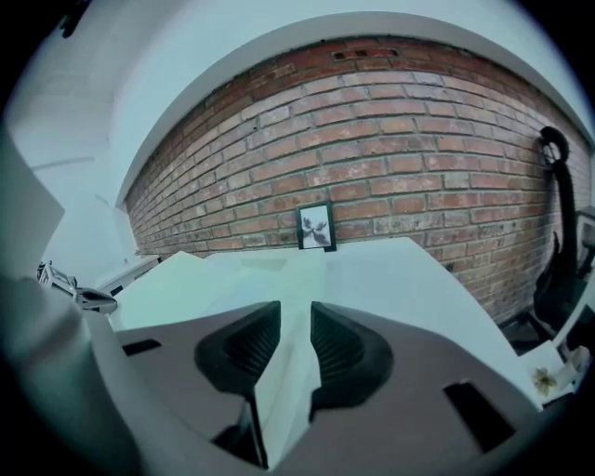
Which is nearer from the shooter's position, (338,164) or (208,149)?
(338,164)

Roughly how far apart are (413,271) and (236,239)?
0.59 metres

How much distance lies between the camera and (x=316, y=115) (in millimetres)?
348

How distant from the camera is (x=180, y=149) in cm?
51.9

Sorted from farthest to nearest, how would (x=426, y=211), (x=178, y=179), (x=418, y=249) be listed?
(x=178, y=179)
(x=426, y=211)
(x=418, y=249)

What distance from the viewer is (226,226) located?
56.1cm

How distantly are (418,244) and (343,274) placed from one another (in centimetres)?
30.9

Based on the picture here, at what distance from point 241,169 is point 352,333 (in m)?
0.55

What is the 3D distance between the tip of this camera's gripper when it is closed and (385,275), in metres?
0.22

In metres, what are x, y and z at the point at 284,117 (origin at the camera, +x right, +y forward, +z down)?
(-0.046, 0.372, -0.376)

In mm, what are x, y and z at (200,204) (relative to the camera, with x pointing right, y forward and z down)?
(-464, 574, -141)

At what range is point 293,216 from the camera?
465 mm

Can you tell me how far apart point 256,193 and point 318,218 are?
0.24 m

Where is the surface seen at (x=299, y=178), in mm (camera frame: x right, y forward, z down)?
(1, 423, -176)

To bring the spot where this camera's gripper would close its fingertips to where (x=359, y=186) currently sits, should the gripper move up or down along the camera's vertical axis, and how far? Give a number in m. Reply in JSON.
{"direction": "up", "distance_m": 0.195}

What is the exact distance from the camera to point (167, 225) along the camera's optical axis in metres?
0.72

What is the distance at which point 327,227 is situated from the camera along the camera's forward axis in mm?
403

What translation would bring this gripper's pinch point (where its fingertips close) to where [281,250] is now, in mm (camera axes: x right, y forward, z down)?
(-59, 399, 3)

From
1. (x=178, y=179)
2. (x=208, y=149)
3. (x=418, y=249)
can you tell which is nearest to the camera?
(x=418, y=249)

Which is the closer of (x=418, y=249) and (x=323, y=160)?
(x=418, y=249)

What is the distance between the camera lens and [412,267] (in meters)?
0.24

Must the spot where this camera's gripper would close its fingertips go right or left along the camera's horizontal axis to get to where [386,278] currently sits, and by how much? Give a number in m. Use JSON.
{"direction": "right", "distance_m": 0.172}

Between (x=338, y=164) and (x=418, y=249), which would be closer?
(x=418, y=249)

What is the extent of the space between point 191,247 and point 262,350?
0.85 metres

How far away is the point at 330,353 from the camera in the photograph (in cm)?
7.8

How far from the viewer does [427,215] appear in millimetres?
341

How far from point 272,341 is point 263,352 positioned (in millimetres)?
13
